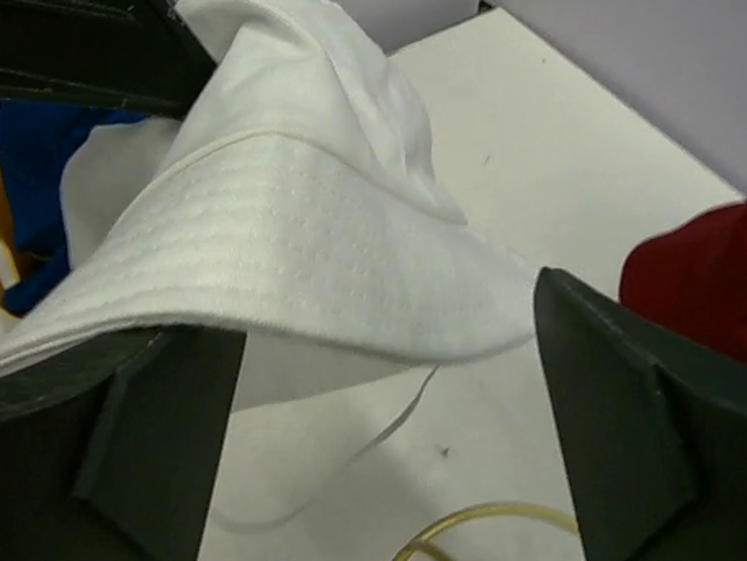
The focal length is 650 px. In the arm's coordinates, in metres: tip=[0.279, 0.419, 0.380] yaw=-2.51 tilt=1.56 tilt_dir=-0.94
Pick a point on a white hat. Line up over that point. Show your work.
White hat: at (295, 215)
Spot straight below the gripper: (379, 270)
Error right in the picture ~ -0.017 m
Error up in the picture ~ 0.000 m
Picture right, in the arm's axes = (cos(yaw), sin(yaw)) = (cos(-2.51), sin(-2.51)) = (-0.807, -0.590)
Picture up, in the arm's axes = (-sin(yaw), cos(yaw)) = (0.590, -0.807)
Move = error right * picture right + error up * picture up = -0.017 * (-0.807, -0.590) + 0.000 * (0.590, -0.807) = (0.014, 0.010) m
New position = tip + move = (0.279, 0.419) + (0.014, 0.010) = (0.293, 0.429) m
Distance to move = sqrt(0.014**2 + 0.010**2) = 0.017 m
Lined up before moving (within 0.02 m)? 0.017 < 0.02, so yes
